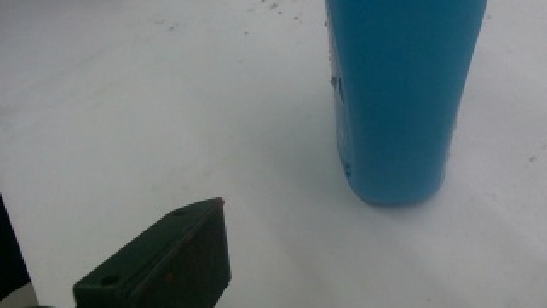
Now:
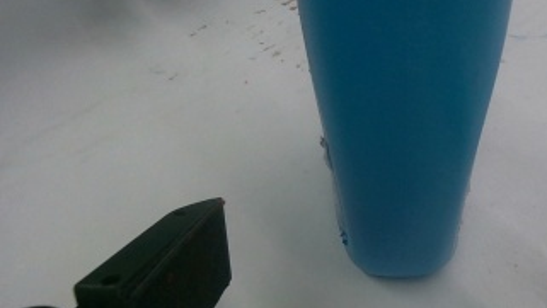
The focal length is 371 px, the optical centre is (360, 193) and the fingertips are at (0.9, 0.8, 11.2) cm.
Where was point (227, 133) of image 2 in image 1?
[231, 83]
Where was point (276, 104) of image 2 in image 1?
[278, 56]
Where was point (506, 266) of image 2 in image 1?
[486, 195]
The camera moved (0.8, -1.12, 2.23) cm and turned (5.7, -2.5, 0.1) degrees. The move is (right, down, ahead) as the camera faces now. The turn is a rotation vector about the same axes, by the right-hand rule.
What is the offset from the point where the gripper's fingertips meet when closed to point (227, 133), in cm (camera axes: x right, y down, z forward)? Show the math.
Same point in image 1: (231, 83)
Lens distortion: small
Without the rotation = (231, 83) rotated by (-5.7, 2.5, -0.1) degrees = (252, 124)
Shift in x = 252 - 227 = 25 px
Pixels from centre = 252 - 360 = -108 px
Depth = (focal length * move right - pixels from centre * move ahead) / shift = (371 * 0.8 - (-108) * 2.23) / 25 = (296.8 - (-240.84)) / 25 = 537.64 / 25 = 21.5 cm
Right of the camera = (x - centre x) * depth / focal length = (227 - 360) * 21.5 / 371 = -7.7 cm
Down from the camera = (y - centre y) * depth / focal length = (133 - 193) * 21.5 / 371 = -3.5 cm
From the fingertips = (right, down, depth) - fingertips = (-7.7, -3.5, 21.5) - (0.9, 0.8, 11.2) = (-8.6, -4.3, 10.3) cm
If I closed now, would that point be between the fingertips? no
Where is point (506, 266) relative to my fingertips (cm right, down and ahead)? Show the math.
Same point in image 1: (486, 195)
Lens distortion: small
Without the rotation = (486, 195) rotated by (-5.7, 2.5, -0.1) degrees = (505, 232)
Shift in y = 232 - 266 = -34 px
Pixels from centre = 232 - 193 = 39 px
Depth = (focal length * move down - pixels from centre * move ahead) / shift = (371 * (-1.12) - 39 * 2.23) / (-34) = (-415.52 - 86.97) / (-34) = -502.49 / (-34) = 14.8 cm
Right of the camera = (x - centre x) * depth / focal length = (506 - 360) * 14.8 / 371 = 5.8 cm
Down from the camera = (y - centre y) * depth / focal length = (266 - 193) * 14.8 / 371 = 2.9 cm
From the fingertips = (right, down, depth) - fingertips = (5.8, 2.9, 14.8) - (0.9, 0.8, 11.2) = (4.9, 2.1, 3.6) cm
If I closed now, would that point be between the fingertips? no
